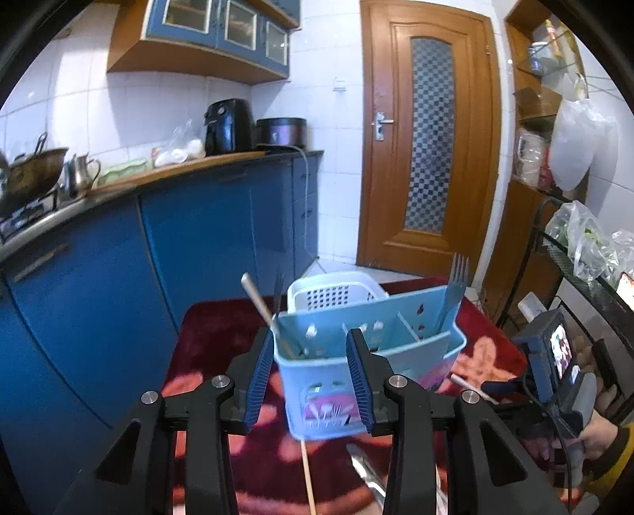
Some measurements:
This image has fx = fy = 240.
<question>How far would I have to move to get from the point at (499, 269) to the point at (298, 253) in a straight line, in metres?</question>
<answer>approximately 1.196 m</answer>
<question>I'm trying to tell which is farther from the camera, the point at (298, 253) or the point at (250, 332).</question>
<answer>the point at (298, 253)</answer>
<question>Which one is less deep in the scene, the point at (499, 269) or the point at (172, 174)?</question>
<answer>the point at (172, 174)</answer>
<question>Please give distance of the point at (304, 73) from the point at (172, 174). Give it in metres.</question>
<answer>approximately 1.291 m</answer>
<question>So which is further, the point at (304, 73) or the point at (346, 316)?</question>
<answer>the point at (304, 73)</answer>
